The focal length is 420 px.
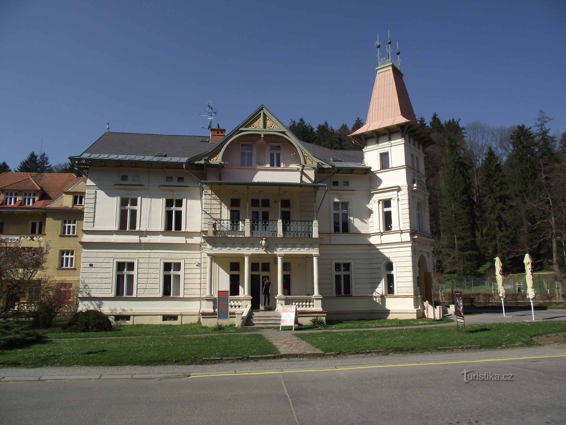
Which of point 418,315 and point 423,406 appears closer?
point 423,406

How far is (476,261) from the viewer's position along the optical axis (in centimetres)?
5272

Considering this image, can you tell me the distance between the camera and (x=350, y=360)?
1136 centimetres

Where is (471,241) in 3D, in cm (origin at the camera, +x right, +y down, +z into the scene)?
(2339, 360, 5253)

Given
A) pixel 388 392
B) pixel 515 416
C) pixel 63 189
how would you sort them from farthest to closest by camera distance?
pixel 63 189 → pixel 388 392 → pixel 515 416

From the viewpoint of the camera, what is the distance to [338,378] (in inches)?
356

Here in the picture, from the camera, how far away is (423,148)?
29.6 metres

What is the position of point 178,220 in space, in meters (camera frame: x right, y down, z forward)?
(-6.23, 0.48, 25.34)

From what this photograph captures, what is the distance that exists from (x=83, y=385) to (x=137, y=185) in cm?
1745

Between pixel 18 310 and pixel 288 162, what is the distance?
16668 mm

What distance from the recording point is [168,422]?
632 cm

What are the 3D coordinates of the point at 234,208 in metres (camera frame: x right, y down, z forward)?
(-2.89, -0.26, 25.42)

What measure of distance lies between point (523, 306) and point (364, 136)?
18.2 meters

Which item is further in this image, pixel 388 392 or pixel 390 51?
pixel 390 51

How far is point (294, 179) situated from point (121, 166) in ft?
33.7

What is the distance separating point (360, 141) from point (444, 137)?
41471 millimetres

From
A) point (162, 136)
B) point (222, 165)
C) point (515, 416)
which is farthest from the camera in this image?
point (162, 136)

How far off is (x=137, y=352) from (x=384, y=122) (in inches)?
800

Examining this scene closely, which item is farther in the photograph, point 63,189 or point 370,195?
point 63,189

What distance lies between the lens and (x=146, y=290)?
79.8 feet

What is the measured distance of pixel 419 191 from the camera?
26.3 meters

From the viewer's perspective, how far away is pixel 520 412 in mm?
6609

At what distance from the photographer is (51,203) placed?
3875 centimetres
